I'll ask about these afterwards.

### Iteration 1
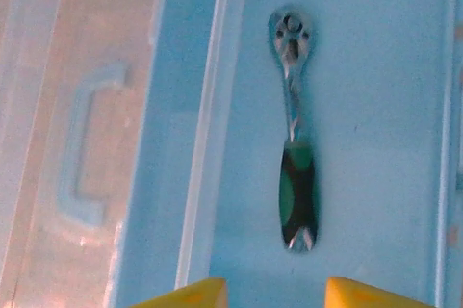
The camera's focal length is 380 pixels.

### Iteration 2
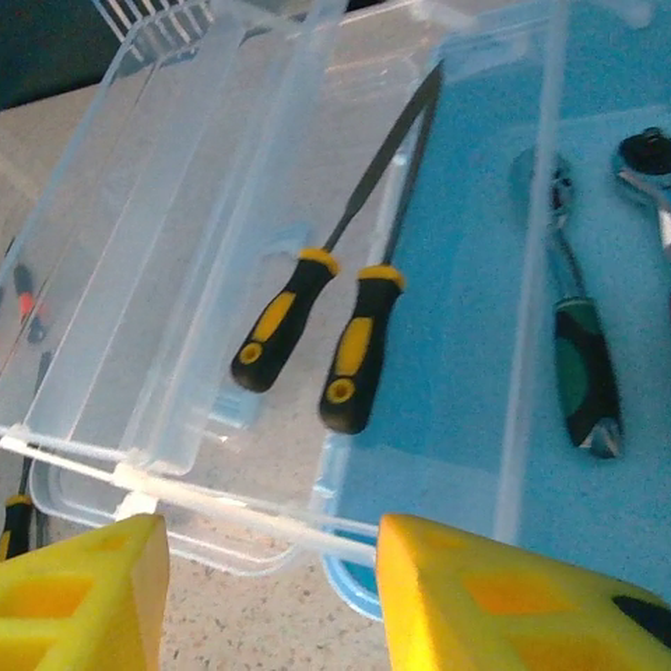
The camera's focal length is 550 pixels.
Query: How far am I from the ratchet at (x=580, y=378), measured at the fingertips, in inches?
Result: 6.6 in
